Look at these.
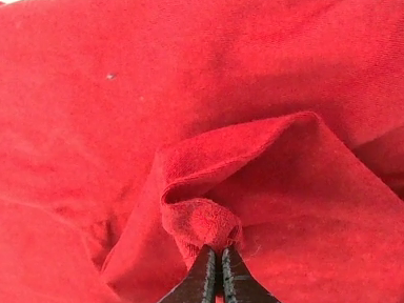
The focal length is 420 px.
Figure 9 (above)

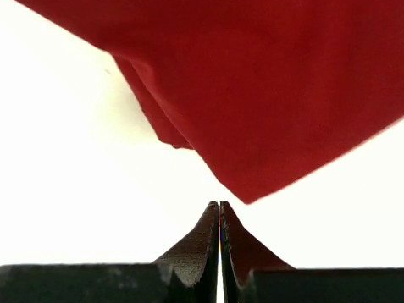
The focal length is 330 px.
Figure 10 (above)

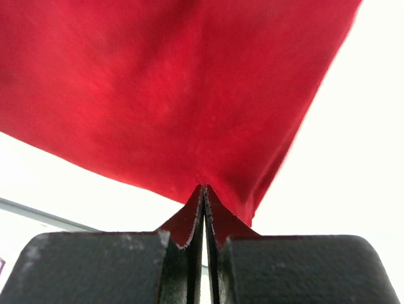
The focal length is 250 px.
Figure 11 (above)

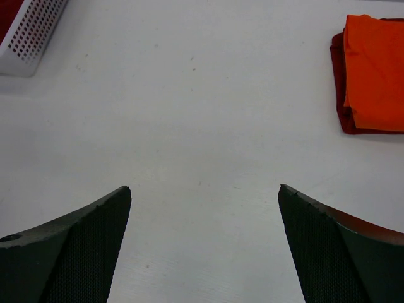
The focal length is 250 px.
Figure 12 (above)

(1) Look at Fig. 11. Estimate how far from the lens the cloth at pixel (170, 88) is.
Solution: 158 millimetres
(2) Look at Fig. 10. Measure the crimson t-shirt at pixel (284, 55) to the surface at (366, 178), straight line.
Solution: 147 millimetres
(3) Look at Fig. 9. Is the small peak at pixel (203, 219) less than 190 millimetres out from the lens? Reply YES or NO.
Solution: YES
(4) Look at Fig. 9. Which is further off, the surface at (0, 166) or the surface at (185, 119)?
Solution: the surface at (0, 166)
